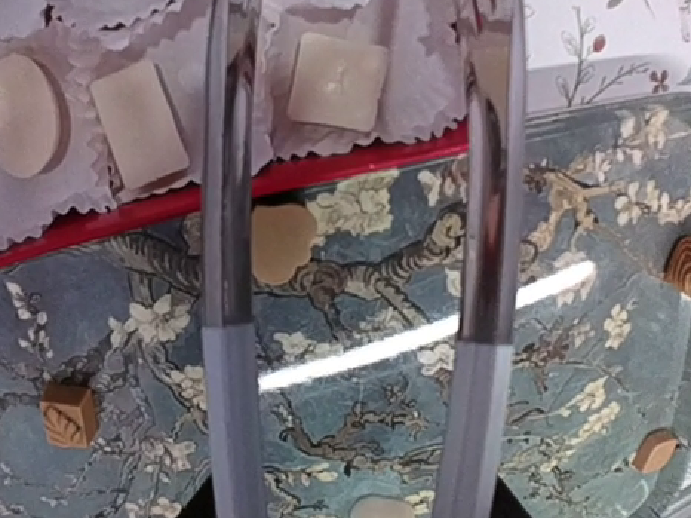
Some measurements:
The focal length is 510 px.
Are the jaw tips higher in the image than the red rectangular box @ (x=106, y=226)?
No.
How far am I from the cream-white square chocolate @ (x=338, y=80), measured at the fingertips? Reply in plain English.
About 10.8 cm from the cream-white square chocolate @ (x=338, y=80).
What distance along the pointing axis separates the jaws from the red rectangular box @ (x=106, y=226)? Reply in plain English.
Around 4.3 cm forward.
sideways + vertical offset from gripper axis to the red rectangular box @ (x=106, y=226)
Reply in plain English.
The sideways and vertical offset from the gripper's axis to the red rectangular box @ (x=106, y=226) is 6.3 cm left and 3.4 cm up.
